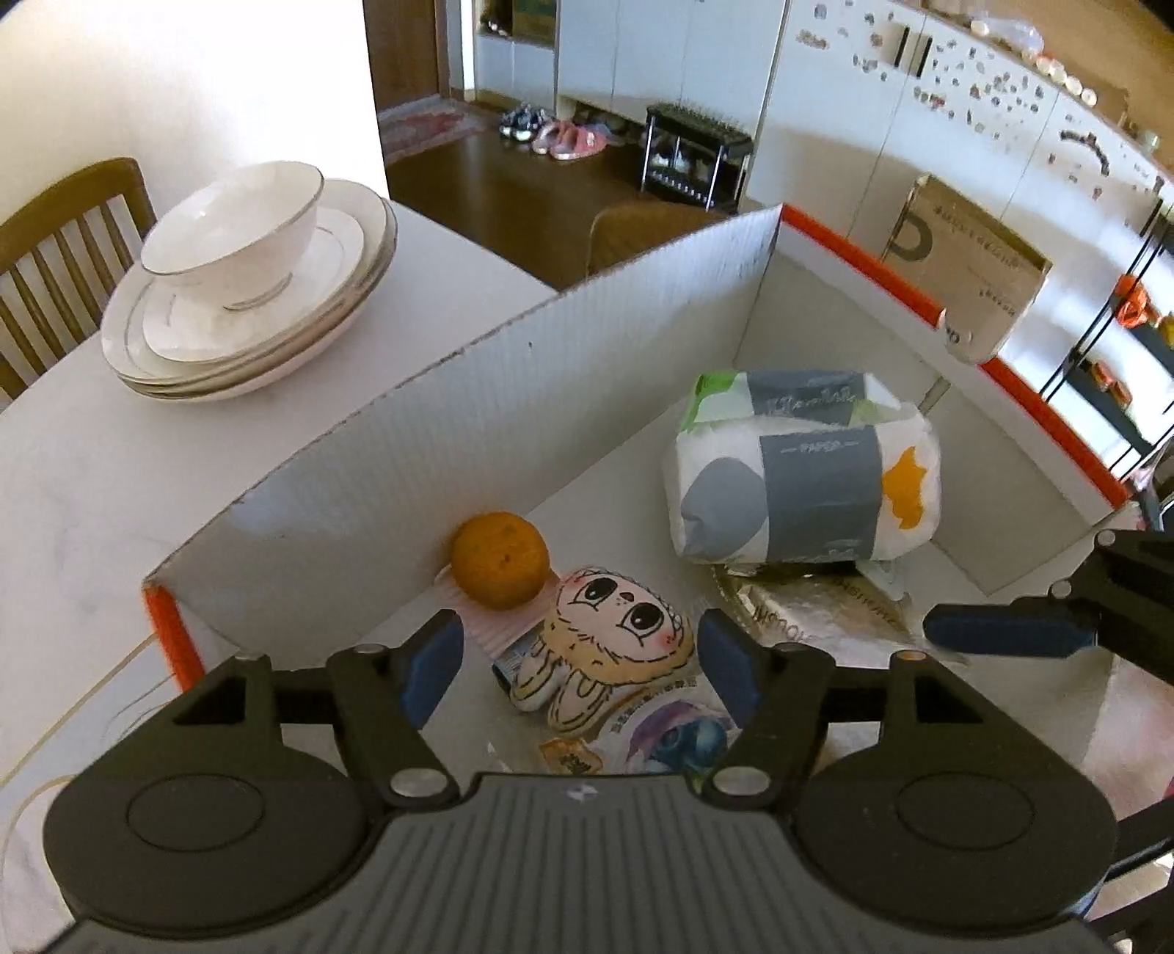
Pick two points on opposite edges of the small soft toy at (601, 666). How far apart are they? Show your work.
True size ≈ 5.3 cm
Opposite edges: (568, 734), (642, 586)
Apparent size = √((642 - 568)² + (734 - 586)²) = 165 px
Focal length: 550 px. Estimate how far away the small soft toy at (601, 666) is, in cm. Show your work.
Depth = focal length × true size / apparent size = 550 × 5.3 / 165 = 17.7 cm
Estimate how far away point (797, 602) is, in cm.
19.5
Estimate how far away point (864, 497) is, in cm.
18.3
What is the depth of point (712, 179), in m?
1.591
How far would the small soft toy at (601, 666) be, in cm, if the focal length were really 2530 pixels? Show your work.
Depth = focal length × true size / apparent size = 2530 × 5.3 / 165 = 81.3 cm
